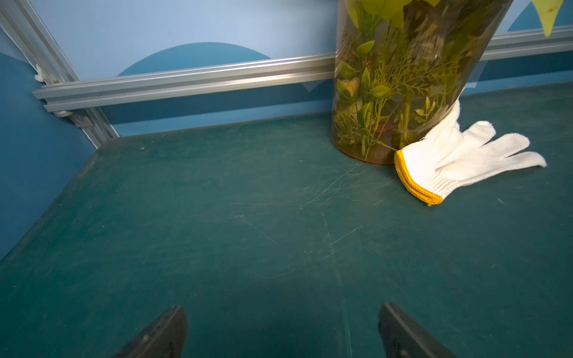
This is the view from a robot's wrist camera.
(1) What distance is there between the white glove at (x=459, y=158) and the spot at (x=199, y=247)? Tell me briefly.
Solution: ~313 mm
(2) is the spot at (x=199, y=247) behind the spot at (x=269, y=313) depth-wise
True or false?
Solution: true
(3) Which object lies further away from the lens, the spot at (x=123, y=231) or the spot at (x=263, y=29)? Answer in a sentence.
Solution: The spot at (x=263, y=29) is the more distant one.
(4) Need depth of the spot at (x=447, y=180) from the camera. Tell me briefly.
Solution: 218 mm.
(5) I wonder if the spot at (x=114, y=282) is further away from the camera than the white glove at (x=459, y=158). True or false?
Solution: false
